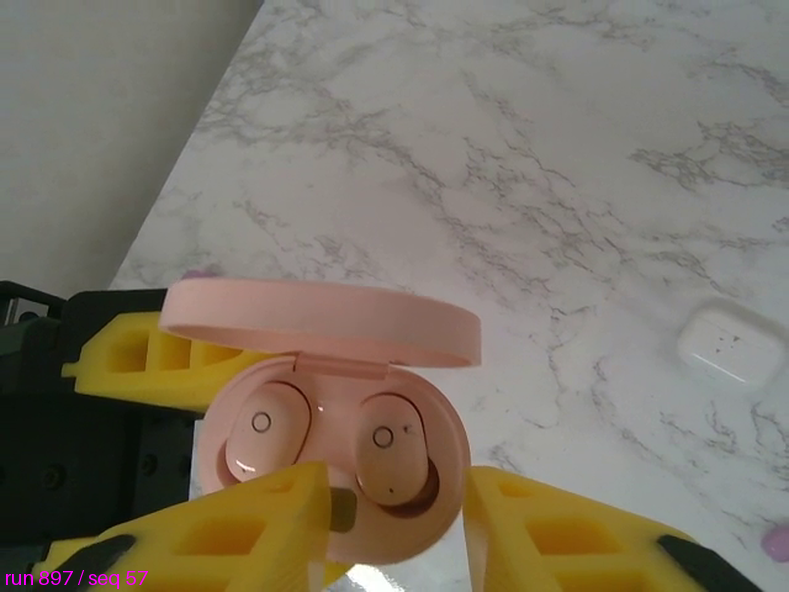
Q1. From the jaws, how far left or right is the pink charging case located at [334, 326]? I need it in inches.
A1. left: 0.4 inches

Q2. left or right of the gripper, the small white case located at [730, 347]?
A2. right

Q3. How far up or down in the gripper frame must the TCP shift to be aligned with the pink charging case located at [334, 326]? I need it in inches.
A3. up: 1.5 inches

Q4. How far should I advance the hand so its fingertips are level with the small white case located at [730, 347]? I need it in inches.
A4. roughly 8.6 inches

